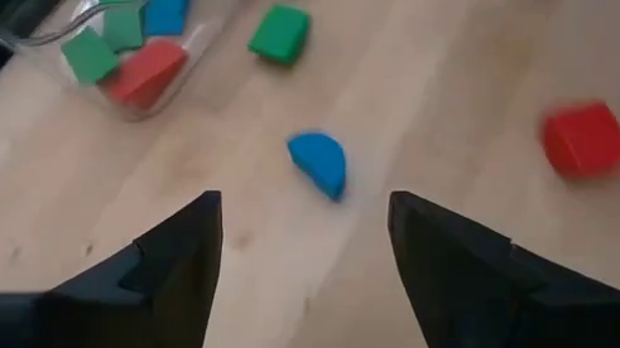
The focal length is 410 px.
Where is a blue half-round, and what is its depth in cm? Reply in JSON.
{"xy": [318, 162], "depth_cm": 22.2}
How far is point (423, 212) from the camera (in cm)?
9.0
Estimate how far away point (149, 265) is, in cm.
6.6
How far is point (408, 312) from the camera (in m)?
0.21
